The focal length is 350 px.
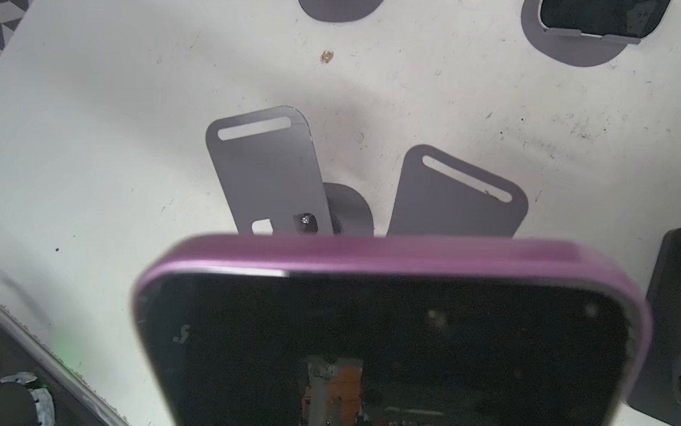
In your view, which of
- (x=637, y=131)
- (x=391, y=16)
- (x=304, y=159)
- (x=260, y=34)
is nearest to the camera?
(x=304, y=159)

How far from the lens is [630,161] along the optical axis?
0.785 feet

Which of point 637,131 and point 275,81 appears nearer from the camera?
point 637,131

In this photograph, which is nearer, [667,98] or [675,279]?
[675,279]

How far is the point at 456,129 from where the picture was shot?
27.2cm

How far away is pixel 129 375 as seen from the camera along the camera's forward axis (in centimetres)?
29.2

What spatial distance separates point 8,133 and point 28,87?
4.7 cm

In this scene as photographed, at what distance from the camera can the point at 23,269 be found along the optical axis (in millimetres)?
339

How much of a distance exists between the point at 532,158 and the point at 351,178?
13.5cm

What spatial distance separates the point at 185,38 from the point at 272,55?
9.4cm

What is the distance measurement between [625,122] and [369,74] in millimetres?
193

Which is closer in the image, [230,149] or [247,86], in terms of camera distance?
[230,149]

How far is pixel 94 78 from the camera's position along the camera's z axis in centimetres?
36.9

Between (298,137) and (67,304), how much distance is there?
0.900 feet

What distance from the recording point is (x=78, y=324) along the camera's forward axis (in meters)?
0.313

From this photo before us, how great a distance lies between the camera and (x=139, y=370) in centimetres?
29.1

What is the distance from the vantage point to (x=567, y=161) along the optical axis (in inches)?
9.80

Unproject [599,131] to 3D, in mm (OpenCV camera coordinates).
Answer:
(188, -55, 248)

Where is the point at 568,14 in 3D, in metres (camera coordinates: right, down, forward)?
(0.143, -0.116, 0.220)

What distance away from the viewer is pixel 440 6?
0.297m

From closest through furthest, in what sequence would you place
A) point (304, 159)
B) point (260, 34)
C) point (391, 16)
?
point (304, 159), point (391, 16), point (260, 34)

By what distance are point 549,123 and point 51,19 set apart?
49.5 centimetres

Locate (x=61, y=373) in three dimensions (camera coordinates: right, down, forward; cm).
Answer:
(-23.5, 12.8, 30.8)
